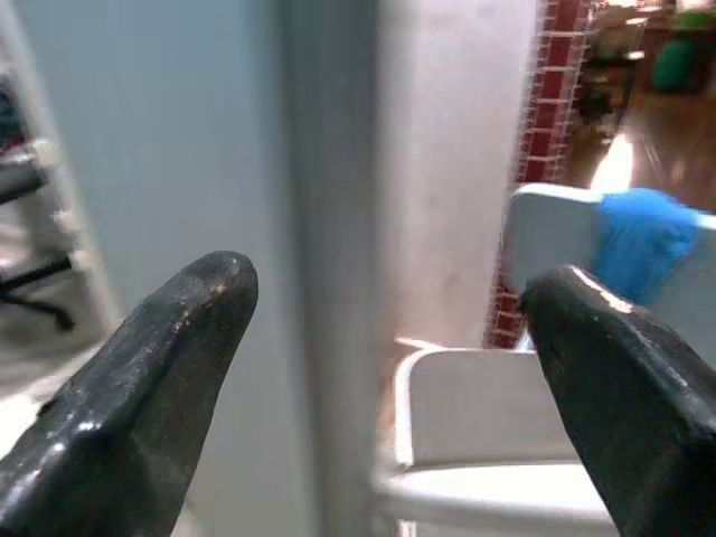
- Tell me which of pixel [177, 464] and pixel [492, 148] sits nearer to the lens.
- Pixel [177, 464] is closer.
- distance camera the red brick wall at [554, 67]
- Close to 76.0 cm.
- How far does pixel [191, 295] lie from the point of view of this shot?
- Depth: 7.4 cm.
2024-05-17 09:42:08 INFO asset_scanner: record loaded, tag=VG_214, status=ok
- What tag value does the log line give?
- VG_214
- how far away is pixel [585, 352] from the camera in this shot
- Depth: 7.7 cm.
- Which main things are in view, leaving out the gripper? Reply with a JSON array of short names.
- ["grey-blue panel", "pale chairs", "blue cloth-like item", "white wall", "red tiled strip", "black chair base", "green object"]
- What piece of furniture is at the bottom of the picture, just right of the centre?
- It is a pale grey or white chair.
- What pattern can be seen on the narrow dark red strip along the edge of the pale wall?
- It has a grid of light lines dividing it into small red tile-like or brick-like blocks.
